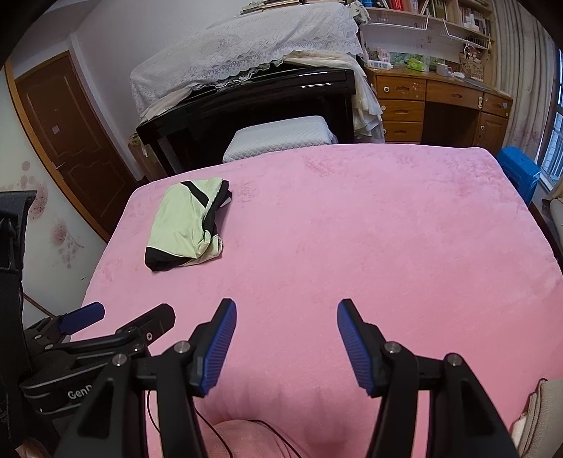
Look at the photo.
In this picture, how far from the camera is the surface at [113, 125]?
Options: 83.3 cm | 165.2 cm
165.2 cm
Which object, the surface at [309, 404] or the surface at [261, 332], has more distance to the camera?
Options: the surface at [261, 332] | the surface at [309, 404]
the surface at [261, 332]
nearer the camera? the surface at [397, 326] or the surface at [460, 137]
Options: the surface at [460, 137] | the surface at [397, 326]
the surface at [397, 326]
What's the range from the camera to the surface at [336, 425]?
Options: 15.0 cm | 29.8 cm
29.8 cm
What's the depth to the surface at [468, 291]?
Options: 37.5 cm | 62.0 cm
37.5 cm
